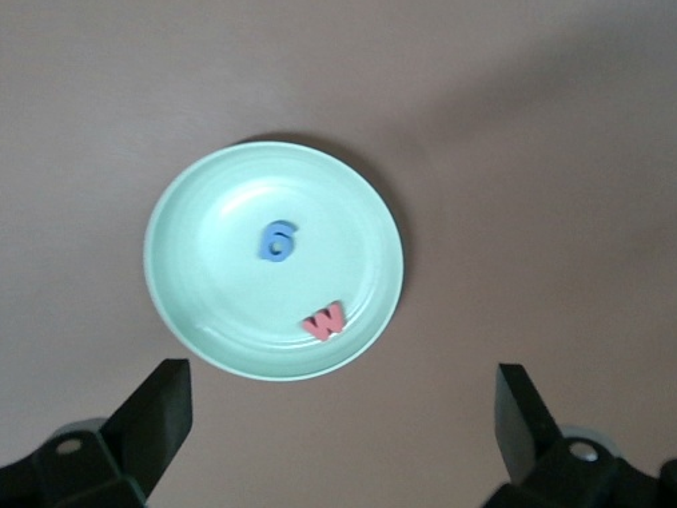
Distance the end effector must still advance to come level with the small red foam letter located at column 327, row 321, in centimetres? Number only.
26.1
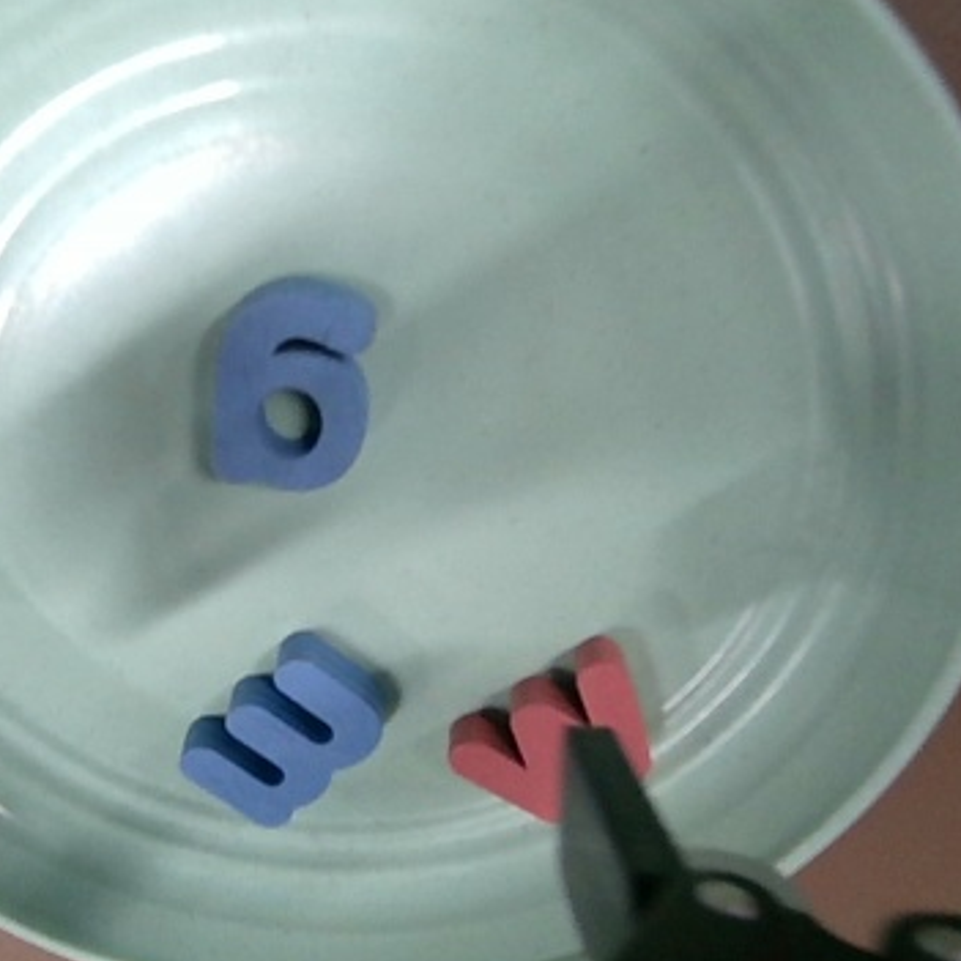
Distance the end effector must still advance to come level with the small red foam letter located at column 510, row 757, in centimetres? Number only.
2.2
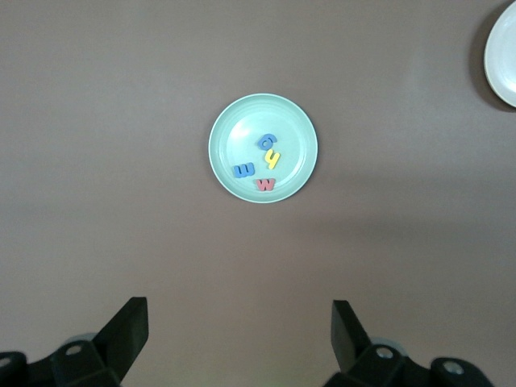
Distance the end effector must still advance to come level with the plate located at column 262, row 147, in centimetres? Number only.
43.2
